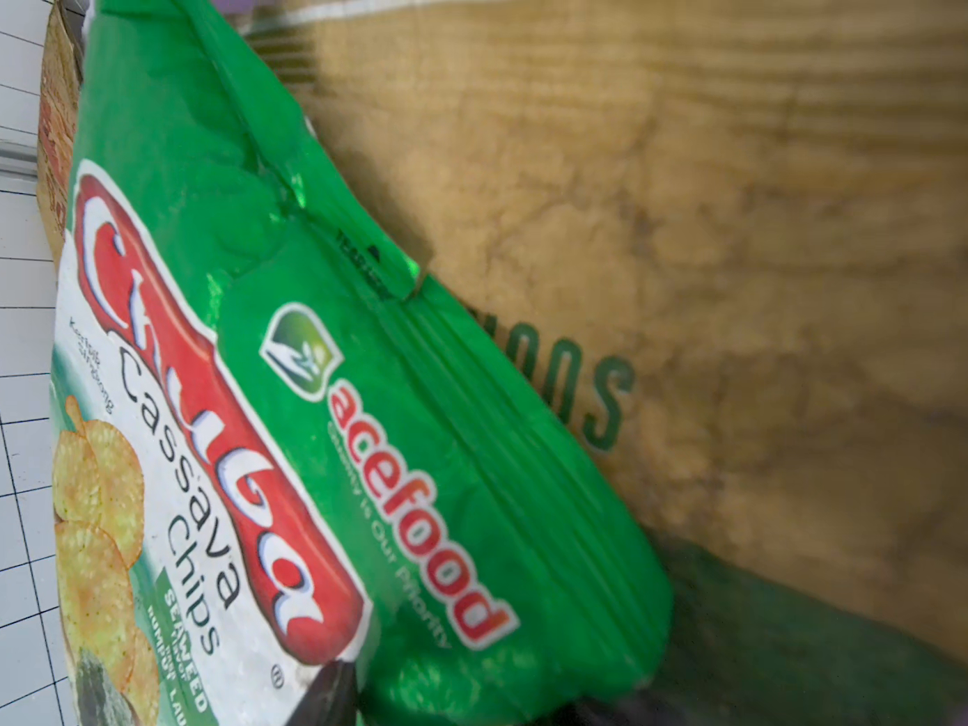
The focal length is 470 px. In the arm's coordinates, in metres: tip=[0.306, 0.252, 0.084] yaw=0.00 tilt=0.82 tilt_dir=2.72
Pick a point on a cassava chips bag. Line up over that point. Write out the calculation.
Cassava chips bag: pixel (324, 488)
Where the gripper would land: (436, 684)
Error right in the picture ≈ -0.015 m
Error up in the picture ≈ 0.038 m
Picture right, in the arm's axes = (cos(yaw), sin(yaw)) = (cos(0.00), sin(0.00)) = (1.000, 0.000)
Picture up, in the arm's axes = (-sin(yaw), cos(yaw)) = (0.000, 1.000)
Move = error right × picture right + error up × picture up = -0.015 × (1.000, 0.000) + 0.038 × (0.000, 1.000) = (-0.015, 0.038) m
Goal = tip + move = (0.306, 0.252) + (-0.015, 0.038) = (0.291, 0.290) m
Distance to move = √((-0.015)² + 0.038²) = 0.041 m
Lined up already (within 0.02 m)? 0.041 ≥ 0.02, so no
